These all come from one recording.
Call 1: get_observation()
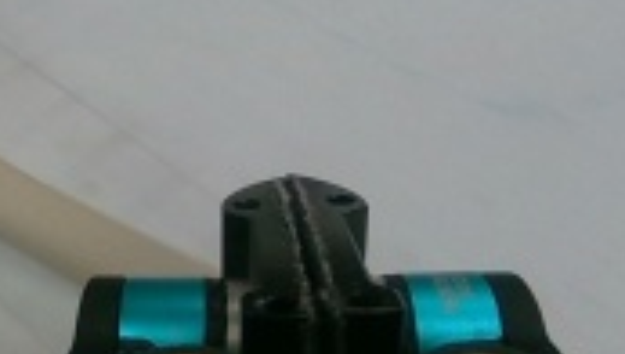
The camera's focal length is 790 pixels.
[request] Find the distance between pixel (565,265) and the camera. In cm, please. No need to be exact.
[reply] 16 cm.
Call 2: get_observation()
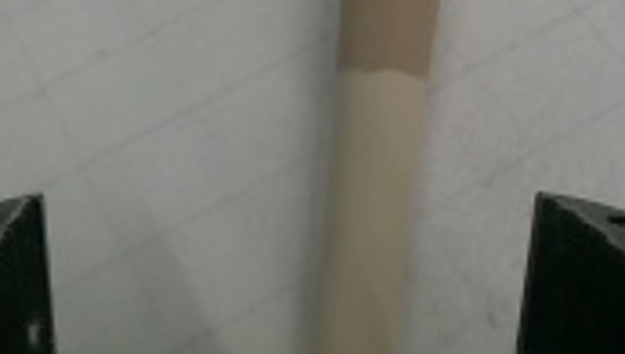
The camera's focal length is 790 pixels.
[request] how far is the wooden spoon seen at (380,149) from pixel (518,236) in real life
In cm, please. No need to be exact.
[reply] 3 cm.
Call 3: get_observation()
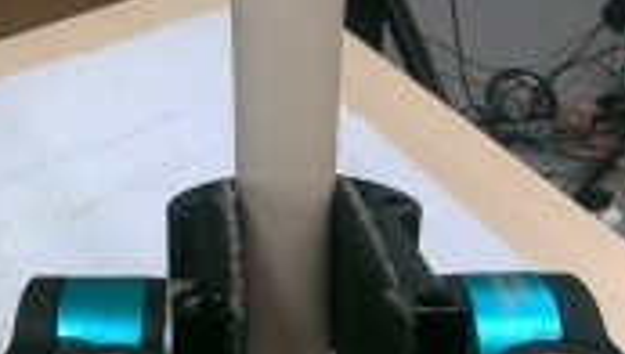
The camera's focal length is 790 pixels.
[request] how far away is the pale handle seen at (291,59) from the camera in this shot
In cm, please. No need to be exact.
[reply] 10 cm.
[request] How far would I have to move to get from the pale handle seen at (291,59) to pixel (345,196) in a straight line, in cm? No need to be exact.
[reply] 2 cm.
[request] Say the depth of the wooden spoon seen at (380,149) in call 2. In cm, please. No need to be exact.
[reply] 14 cm.
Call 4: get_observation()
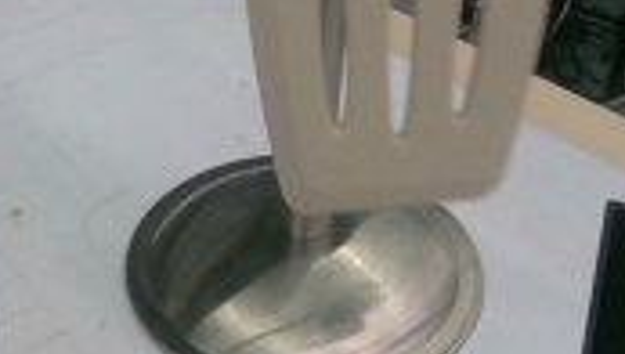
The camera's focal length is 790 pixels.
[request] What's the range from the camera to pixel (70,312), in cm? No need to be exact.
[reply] 30 cm.
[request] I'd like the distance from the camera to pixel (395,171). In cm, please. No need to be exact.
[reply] 22 cm.
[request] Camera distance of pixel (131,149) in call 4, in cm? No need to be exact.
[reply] 39 cm.
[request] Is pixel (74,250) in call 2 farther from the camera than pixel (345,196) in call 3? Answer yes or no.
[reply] Yes.
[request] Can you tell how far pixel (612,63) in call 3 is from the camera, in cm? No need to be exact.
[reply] 179 cm.
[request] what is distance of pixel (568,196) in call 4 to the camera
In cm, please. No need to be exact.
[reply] 38 cm.
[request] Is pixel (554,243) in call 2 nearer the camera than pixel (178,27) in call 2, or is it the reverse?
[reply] Pixel (554,243) in call 2.
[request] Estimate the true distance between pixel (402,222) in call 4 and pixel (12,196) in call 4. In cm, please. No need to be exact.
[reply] 18 cm.
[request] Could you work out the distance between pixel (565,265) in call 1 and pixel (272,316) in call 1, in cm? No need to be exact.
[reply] 10 cm.
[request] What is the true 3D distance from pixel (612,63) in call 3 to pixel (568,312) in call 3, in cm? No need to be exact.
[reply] 182 cm.
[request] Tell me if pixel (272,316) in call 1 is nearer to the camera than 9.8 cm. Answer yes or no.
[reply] Yes.
